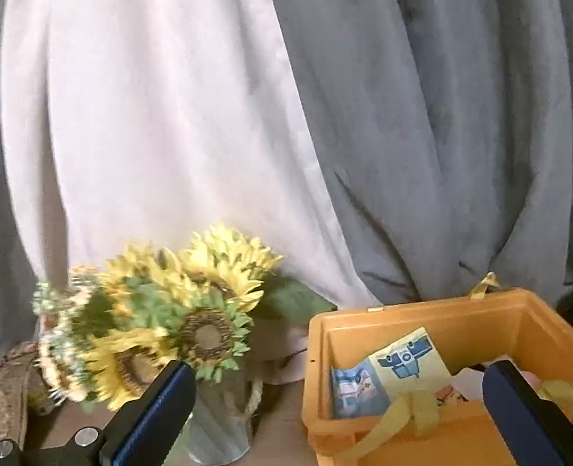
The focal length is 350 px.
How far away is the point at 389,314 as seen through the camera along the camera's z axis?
389 millimetres

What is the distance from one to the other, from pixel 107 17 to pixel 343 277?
0.473 metres

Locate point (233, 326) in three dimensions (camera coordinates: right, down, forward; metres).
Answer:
(-0.043, 0.073, 0.270)

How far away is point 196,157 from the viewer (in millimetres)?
419

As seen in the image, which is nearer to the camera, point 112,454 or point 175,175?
point 112,454

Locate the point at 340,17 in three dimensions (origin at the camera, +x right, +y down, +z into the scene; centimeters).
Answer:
(5.1, -24.4, 33.8)

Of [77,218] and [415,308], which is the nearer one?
[415,308]

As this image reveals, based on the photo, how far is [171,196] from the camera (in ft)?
1.382

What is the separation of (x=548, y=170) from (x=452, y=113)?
0.131 m

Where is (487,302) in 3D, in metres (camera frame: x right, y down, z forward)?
(0.243, 0.083, 0.370)

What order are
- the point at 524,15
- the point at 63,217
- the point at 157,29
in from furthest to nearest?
1. the point at 63,217
2. the point at 157,29
3. the point at 524,15

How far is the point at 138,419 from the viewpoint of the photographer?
7.5 cm

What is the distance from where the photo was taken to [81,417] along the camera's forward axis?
1.476 ft

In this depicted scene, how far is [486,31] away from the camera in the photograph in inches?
12.98

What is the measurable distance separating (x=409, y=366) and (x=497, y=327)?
13.1cm

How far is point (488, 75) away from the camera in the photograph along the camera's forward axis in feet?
1.165

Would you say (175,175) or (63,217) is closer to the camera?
(175,175)

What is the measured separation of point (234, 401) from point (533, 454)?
31.8 centimetres

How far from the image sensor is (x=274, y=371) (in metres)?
0.501

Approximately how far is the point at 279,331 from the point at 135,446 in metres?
0.415

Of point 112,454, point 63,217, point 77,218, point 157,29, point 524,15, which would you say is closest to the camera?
point 112,454

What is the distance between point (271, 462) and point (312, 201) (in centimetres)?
32.8

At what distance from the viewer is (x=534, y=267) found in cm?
36.9
